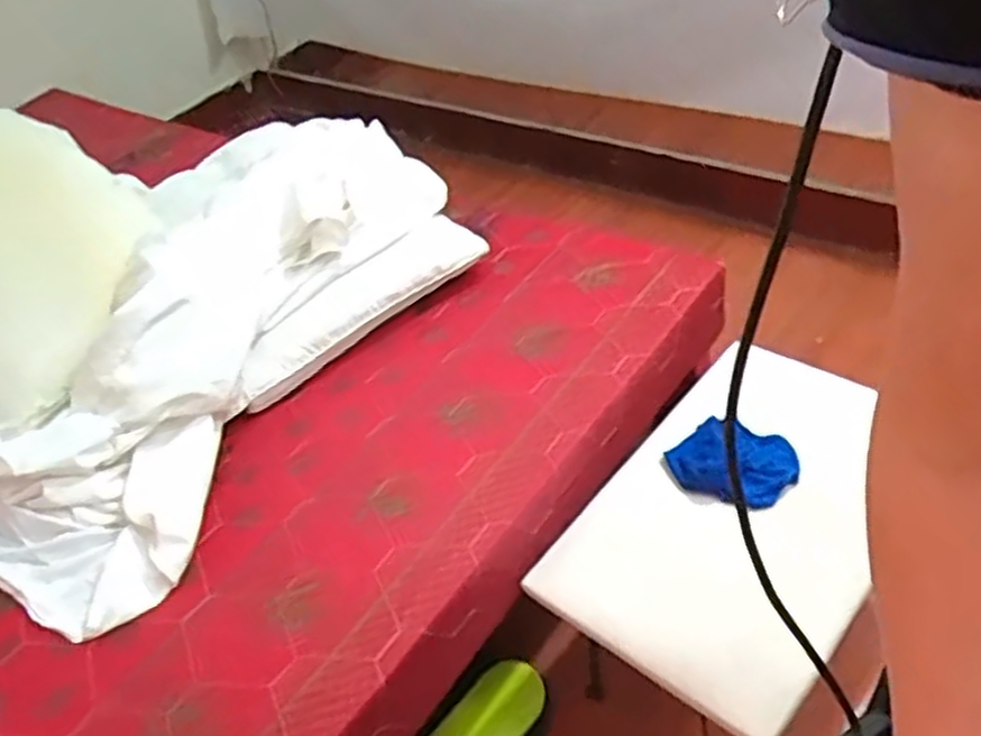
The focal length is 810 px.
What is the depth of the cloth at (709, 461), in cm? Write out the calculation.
Endpoints: (668, 450), (796, 484)
Real size ≈ 16.1 cm
Size in the image = √((796 − 668)² + (484 − 450)²) = 132 px
Distance = focal length × real size / size in the image = 810 × 16.1 / 132 = 98.8 cm
